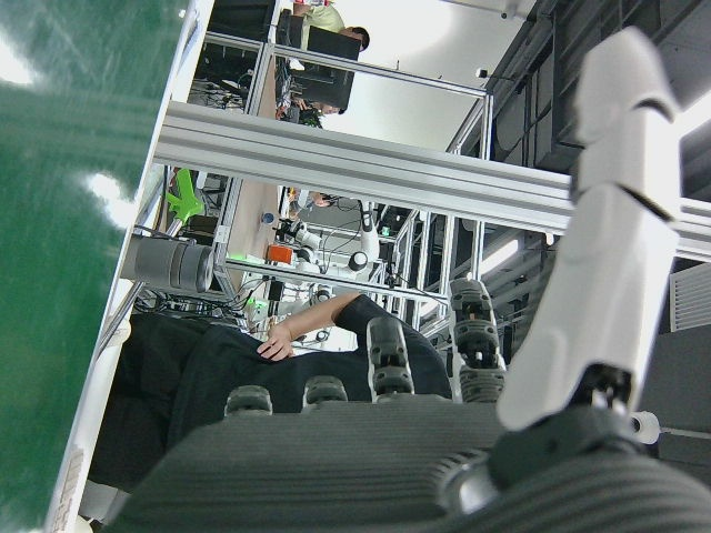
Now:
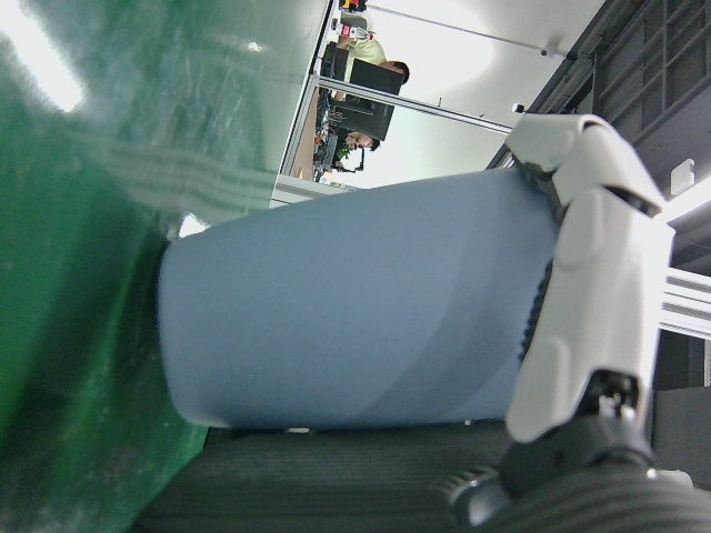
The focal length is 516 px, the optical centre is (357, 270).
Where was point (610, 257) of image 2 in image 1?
moved
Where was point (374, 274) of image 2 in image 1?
moved
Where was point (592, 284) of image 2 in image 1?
moved
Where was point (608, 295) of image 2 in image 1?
moved
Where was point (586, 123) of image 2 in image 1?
moved
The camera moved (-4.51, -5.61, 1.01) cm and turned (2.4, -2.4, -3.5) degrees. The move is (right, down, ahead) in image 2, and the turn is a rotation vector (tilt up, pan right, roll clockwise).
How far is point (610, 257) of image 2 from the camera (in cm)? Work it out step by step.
Same point in image 1: it moved, so can't triangulate
Depth by eye ~ 9.9 cm
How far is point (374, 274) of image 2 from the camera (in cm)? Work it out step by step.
Same point in image 1: it moved, so can't triangulate
Depth by eye ~ 15.5 cm
